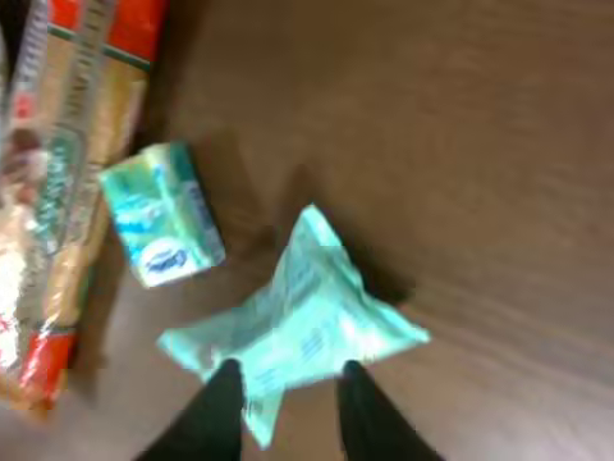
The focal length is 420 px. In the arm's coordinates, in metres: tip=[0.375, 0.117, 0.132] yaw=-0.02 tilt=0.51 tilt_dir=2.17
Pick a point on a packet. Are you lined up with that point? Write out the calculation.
Packet: pixel (299, 314)
Going straight down, the gripper lands at: (359, 299)
Offset right in the image ≈ -0.026 m
Offset up in the image ≈ -0.007 m
Image right, in the arm's axes = (cos(yaw), sin(yaw)) = (cos(-0.02), sin(-0.02)) = (1.000, -0.020)
Image up, in the arm's axes = (-sin(yaw), cos(yaw)) = (0.020, 1.000)
Move = offset right · image right + offset up · image up = -0.026 · (1.000, -0.020) + (-0.007) · (0.020, 1.000) = (-0.026, -0.006) m
Goal = tip + move = (0.375, 0.117) + (-0.026, -0.006) = (0.349, 0.111) m
Length of the move = √((-0.026)² + (-0.006)²) = 0.027 m
Lined up (within 0.02 m)? 0.027 ≥ 0.02, so no
